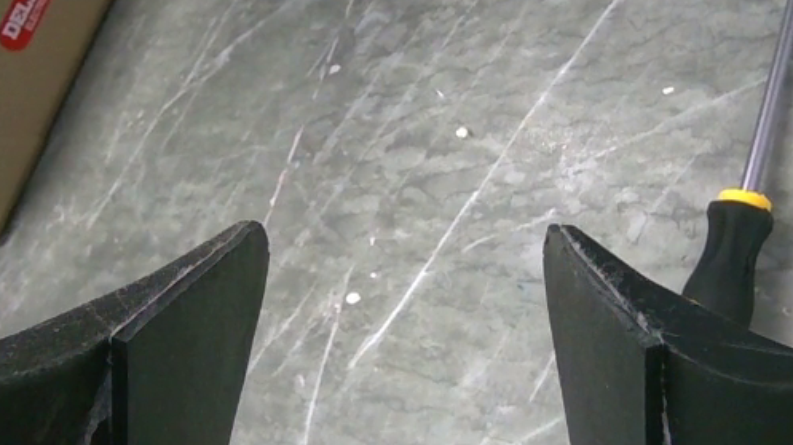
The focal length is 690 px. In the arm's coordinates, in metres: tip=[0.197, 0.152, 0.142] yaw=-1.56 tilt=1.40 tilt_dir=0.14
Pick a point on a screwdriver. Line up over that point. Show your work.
Screwdriver: pixel (717, 286)
Going straight down, the gripper lands at: (640, 350)
Offset right in the image ≈ 0.034 m
Offset up in the image ≈ 0.013 m
Image right, in the arm's axes = (cos(yaw), sin(yaw)) = (cos(-1.56), sin(-1.56)) = (0.011, -1.000)
Image up, in the arm's axes = (-sin(yaw), cos(yaw)) = (1.000, 0.011)
Move = offset right · image right + offset up · image up = 0.034 · (0.011, -1.000) + 0.013 · (1.000, 0.011) = (0.013, -0.034) m
Target = tip + move = (0.197, 0.152) + (0.013, -0.034) = (0.210, 0.118) m
Distance to move = √(0.013² + (-0.034)²) = 0.036 m
Lined up to begin with (within 0.02 m)? 0.036 ≥ 0.02, so no
